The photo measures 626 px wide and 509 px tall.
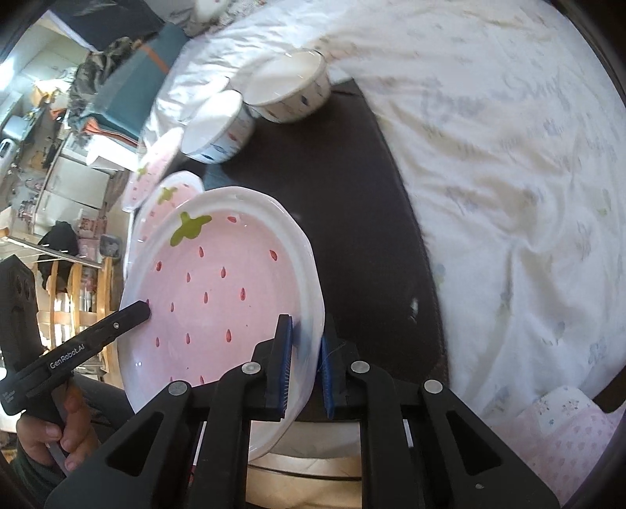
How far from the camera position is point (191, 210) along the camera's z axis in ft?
0.587

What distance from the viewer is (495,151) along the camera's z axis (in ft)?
0.481

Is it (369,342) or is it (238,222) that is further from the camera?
(369,342)

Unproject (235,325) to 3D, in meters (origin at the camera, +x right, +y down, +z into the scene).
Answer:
(-0.047, 0.046, 0.159)

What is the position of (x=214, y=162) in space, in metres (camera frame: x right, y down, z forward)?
(-0.120, -0.134, 0.294)

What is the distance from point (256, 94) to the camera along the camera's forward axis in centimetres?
23.8

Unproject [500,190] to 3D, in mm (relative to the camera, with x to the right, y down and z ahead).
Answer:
(166, -59, 145)

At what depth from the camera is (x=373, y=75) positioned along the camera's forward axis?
234 mm

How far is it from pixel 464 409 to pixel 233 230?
16.8 centimetres

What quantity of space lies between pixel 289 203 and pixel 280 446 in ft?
0.839

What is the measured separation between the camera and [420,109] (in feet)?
0.639

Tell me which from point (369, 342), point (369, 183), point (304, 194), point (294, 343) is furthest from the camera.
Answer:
point (304, 194)

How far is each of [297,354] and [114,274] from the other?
6.380ft

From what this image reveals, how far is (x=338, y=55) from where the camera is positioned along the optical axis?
0.874 ft

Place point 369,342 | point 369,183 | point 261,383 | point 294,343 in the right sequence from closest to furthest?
point 261,383 → point 294,343 → point 369,342 → point 369,183

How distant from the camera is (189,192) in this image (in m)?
0.308

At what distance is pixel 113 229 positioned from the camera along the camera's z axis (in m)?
1.636

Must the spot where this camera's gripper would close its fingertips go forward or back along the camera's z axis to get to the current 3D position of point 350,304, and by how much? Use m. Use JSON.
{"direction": "forward", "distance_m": 0.070}

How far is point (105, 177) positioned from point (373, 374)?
3.150 meters

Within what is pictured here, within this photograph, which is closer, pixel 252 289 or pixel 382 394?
pixel 382 394

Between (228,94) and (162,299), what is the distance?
0.920ft

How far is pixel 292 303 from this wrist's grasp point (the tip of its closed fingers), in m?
0.015

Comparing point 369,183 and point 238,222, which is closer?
point 238,222

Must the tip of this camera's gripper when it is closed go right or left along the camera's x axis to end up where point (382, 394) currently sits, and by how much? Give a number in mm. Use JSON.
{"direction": "right", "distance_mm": 23}

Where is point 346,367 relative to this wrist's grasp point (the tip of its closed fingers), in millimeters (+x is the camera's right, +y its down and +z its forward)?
(14, 2, -50)

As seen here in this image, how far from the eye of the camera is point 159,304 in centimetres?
19.0

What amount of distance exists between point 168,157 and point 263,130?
254 millimetres
